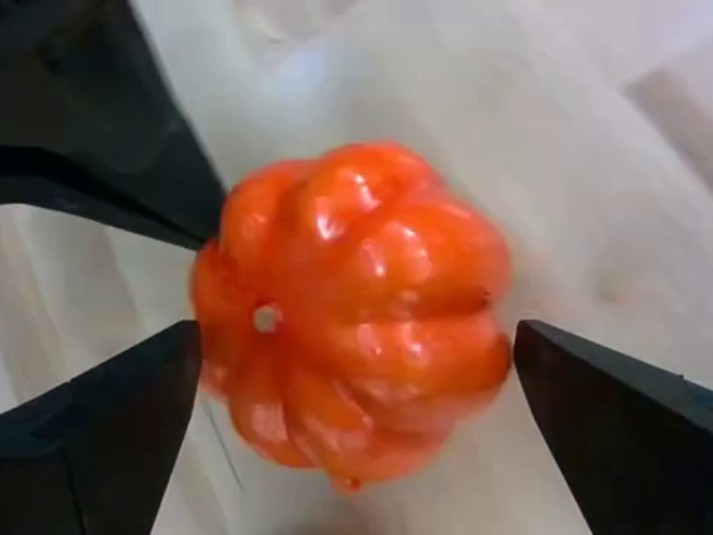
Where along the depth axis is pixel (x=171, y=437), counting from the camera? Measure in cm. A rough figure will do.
9

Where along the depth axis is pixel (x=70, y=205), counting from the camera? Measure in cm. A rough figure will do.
13

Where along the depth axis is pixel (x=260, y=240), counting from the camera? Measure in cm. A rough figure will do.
11

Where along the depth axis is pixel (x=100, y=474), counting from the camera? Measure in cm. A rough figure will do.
6

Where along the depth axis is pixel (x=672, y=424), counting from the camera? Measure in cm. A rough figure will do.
7

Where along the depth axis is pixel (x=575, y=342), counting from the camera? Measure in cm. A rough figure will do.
9

